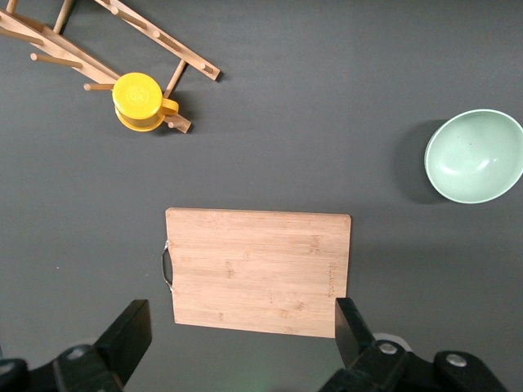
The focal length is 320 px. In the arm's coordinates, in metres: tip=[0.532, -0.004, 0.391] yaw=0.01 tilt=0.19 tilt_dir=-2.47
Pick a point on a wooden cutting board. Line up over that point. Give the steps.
Wooden cutting board: pixel (260, 271)
Spot straight below the gripper: (293, 188)
Error right in the picture: about -0.060 m
Error up in the picture: about -0.153 m
Picture right, in the arm's axes = (cos(yaw), sin(yaw)) = (cos(0.01), sin(0.01)) = (1.000, 0.010)
Picture up, in the arm's axes = (-sin(yaw), cos(yaw)) = (-0.010, 1.000)
Move = error right * picture right + error up * picture up = -0.060 * (1.000, 0.010) + (-0.153) * (-0.010, 1.000) = (-0.058, -0.154) m
Target = tip + move = (0.532, -0.004) + (-0.058, -0.154) = (0.474, -0.158) m
Distance to move = sqrt((-0.058)^2 + (-0.154)^2) = 0.165 m
Lined up before moving (within 0.02 m)? 0.165 >= 0.02, so no
